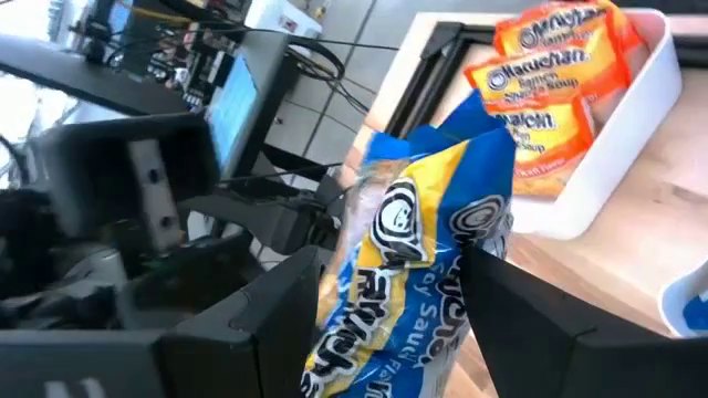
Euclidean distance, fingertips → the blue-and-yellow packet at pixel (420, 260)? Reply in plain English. The blue-and-yellow packet at pixel (420, 260) lies roughly 0.6 in from the fingertips.
